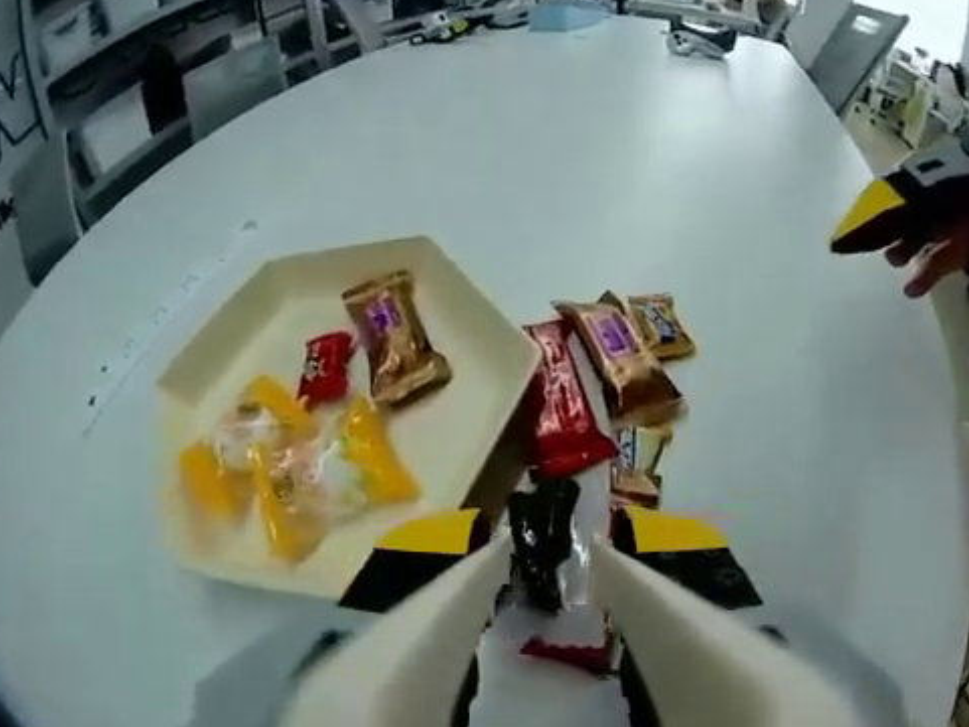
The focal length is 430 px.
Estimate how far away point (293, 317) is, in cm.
23.3
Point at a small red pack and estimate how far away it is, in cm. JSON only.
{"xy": [571, 442], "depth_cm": 17.0}
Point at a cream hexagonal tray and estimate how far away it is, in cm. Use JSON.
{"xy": [289, 305], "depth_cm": 23.7}
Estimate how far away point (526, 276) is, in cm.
25.9
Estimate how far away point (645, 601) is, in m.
0.068
